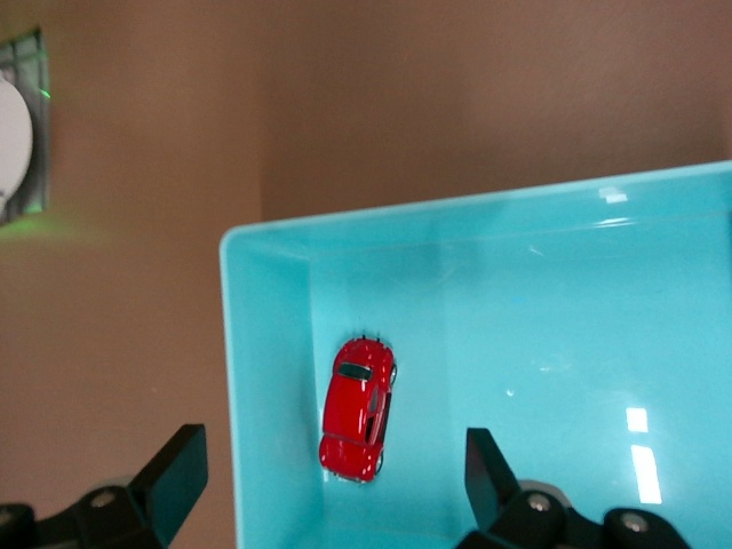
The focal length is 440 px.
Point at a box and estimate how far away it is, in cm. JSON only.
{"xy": [264, 458], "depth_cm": 27.7}
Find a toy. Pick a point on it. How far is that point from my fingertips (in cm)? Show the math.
Where the fingertips would meet: at (339, 437), depth ≈ 16.4 cm
Toy: at (358, 407), depth ≈ 30.6 cm
Forward = object depth − fingertip depth = 30.6 − 16.4 = 14.2 cm
Right of the fingertips ≈ 0.4 cm
Down from the fingertips ≈ 3.1 cm
Distance = √(forward² + right² + down²) = √(14.2² + 0.4² + 3.1²) = 14.5 cm
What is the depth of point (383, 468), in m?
0.34
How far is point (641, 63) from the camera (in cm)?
29.1
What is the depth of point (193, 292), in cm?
40.3
